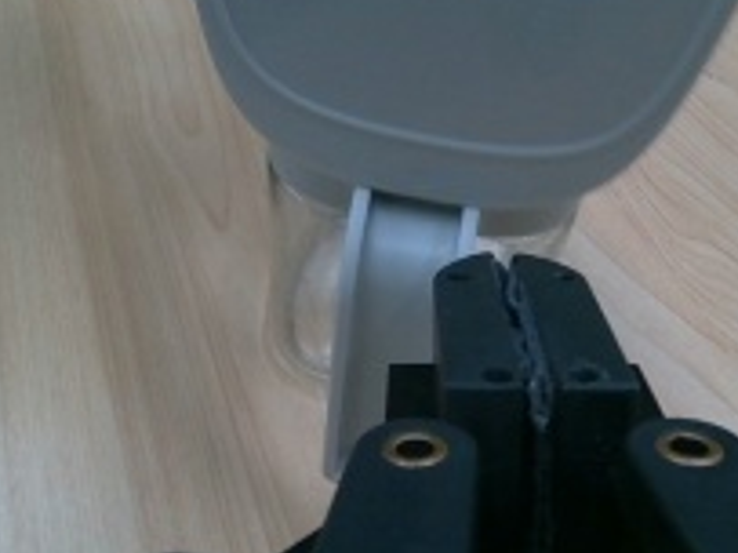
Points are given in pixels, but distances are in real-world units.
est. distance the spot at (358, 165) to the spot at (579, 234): 6.3 in
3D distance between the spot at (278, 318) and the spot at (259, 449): 1.5 in
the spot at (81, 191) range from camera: 10.4 in
